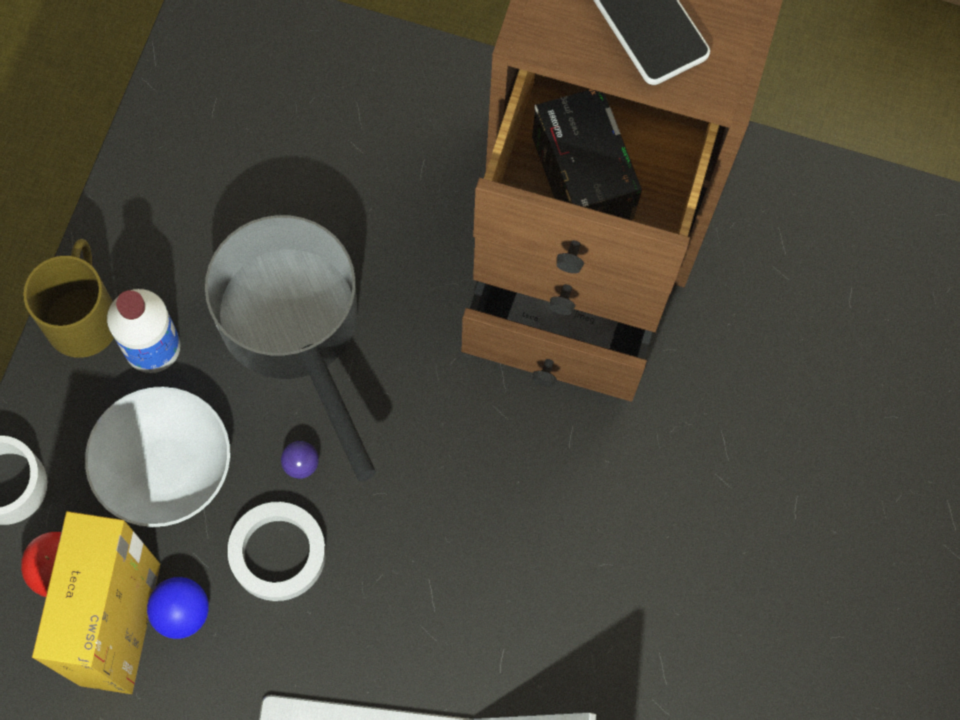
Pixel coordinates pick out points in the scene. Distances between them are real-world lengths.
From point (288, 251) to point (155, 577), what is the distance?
0.42 meters

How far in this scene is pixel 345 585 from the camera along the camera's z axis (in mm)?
1872

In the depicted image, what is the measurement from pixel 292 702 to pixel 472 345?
17.63 inches

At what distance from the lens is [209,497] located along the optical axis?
6.107ft

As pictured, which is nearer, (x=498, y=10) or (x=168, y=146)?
(x=168, y=146)

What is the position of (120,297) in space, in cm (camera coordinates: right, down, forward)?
(-39.4, -6.8, 181.8)

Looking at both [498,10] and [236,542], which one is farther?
[498,10]

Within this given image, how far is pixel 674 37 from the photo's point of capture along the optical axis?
1.60 metres

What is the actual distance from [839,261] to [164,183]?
82.4cm

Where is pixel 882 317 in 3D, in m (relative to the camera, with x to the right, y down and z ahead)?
(0.481, -0.051, 1.987)

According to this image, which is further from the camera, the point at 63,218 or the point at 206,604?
the point at 63,218

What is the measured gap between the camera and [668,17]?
63.14 inches

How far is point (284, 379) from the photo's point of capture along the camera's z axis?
6.385ft

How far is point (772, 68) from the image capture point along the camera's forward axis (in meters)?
3.02

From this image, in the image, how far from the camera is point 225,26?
2089mm

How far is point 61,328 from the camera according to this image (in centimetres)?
185.1

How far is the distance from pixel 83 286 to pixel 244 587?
0.41 meters
